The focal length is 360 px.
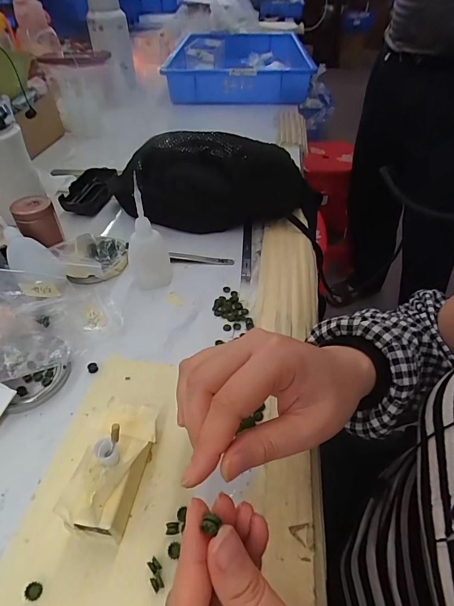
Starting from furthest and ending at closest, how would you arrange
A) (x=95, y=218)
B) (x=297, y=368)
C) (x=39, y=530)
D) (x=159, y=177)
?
(x=95, y=218) > (x=159, y=177) > (x=39, y=530) > (x=297, y=368)

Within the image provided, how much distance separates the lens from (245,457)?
178 mm

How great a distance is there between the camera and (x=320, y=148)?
1.474 metres

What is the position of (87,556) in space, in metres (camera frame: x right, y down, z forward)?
(-0.088, 0.160, 0.224)

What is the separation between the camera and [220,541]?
14.7 centimetres

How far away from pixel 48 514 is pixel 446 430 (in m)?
0.274

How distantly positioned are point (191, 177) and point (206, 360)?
326 mm

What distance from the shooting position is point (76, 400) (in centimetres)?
30.2

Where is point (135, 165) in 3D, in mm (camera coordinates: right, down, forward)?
(-120, -180, 466)

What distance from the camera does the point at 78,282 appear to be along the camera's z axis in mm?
409

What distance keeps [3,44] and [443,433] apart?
4.210 feet

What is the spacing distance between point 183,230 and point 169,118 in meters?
0.619

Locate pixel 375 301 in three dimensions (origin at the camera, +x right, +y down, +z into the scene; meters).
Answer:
(0.635, -0.005, 1.515)

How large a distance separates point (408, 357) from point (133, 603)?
23.8cm

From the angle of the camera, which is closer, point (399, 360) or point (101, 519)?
point (101, 519)

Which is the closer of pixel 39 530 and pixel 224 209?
pixel 39 530

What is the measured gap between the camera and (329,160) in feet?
4.602

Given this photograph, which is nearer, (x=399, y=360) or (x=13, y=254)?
(x=399, y=360)

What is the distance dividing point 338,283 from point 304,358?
1.423 meters

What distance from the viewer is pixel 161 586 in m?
0.212

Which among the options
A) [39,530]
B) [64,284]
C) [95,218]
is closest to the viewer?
[39,530]

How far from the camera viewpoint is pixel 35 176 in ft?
1.604

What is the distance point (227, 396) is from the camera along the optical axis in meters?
0.182
